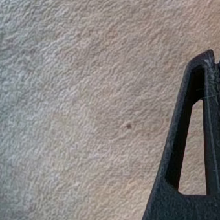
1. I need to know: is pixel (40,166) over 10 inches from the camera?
yes
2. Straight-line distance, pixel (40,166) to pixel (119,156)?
Close to 4.8 inches.
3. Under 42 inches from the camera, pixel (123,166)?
yes
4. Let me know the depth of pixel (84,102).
Close to 26.3 inches.
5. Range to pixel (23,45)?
It's 26.9 inches away.
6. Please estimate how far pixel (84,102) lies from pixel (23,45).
About 5.2 inches apart.
